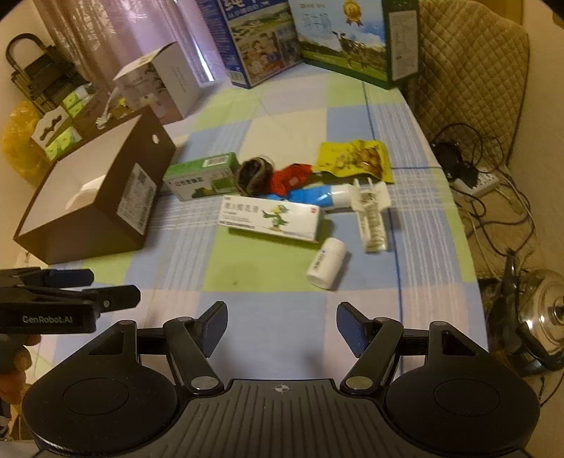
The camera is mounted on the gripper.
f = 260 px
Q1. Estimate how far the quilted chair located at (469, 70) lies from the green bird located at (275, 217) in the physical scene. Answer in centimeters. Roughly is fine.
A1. around 66 centimeters

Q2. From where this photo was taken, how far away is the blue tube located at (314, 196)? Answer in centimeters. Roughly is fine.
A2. around 30 centimeters

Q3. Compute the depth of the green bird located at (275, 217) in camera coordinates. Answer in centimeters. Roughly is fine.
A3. around 29 centimeters

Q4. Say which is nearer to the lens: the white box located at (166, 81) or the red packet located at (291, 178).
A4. the red packet

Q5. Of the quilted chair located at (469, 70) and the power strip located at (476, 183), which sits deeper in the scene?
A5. the power strip

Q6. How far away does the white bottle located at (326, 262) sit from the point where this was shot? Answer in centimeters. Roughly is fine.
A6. around 25 centimeters

